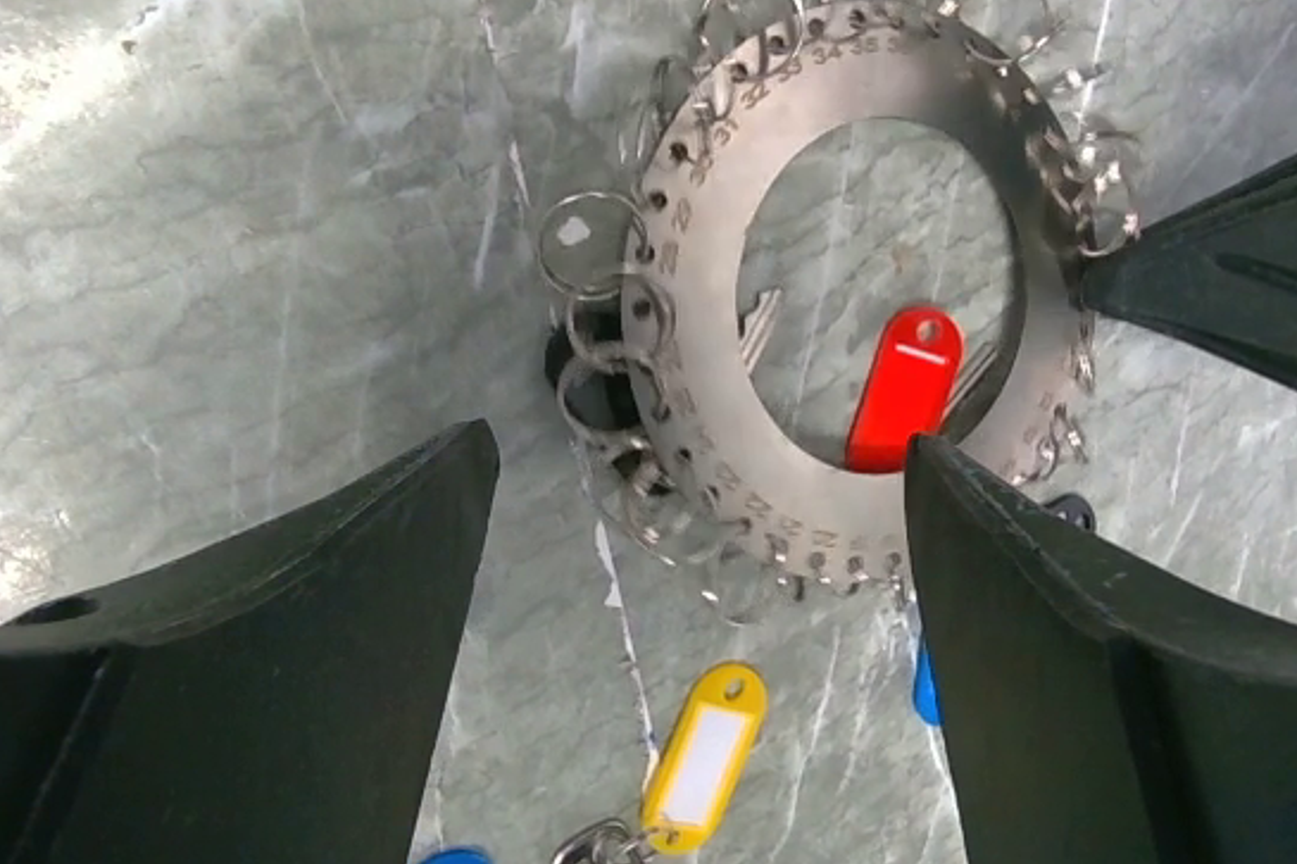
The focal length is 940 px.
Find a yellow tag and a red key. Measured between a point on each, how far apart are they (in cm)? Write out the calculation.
Yellow tag: at (712, 741), depth ≈ 23.1 cm
Red key: at (917, 360), depth ≈ 23.9 cm
Offset in the image plane ≈ 10.8 cm
Depth offset = 23.9 - 23.1 = 0.8 cm
Straight-line distance = sqrt(offset in the image plane^2 + depth offset^2) = sqrt(10.8^2 + 0.8^2) = 10.8 cm
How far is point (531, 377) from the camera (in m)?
0.196
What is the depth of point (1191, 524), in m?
0.315
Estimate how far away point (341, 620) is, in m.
0.094
